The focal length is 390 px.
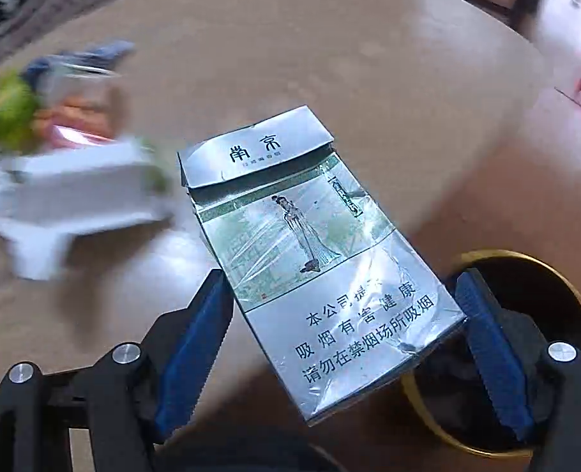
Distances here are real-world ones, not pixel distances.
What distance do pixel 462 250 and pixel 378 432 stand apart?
15.02 inches

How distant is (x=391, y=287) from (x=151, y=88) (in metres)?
0.323

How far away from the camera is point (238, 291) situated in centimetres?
11.4

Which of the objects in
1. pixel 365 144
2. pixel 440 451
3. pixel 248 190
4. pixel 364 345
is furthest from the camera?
pixel 440 451

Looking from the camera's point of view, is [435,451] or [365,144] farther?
[435,451]

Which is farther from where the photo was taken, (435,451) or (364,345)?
(435,451)

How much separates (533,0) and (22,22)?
1729mm

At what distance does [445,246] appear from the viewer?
72.5cm

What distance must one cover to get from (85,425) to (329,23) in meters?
0.422

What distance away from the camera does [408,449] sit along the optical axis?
1.793 feet

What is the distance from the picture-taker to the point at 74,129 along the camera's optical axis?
0.278 metres

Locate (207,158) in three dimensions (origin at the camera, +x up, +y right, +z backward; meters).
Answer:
(0.026, -0.029, -0.132)

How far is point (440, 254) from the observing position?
71.8 centimetres

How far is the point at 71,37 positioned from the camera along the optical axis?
423 mm

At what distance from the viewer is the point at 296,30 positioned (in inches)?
14.79

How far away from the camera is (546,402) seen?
0.062 m

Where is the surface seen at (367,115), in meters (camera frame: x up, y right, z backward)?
(0.097, 0.062, -0.302)
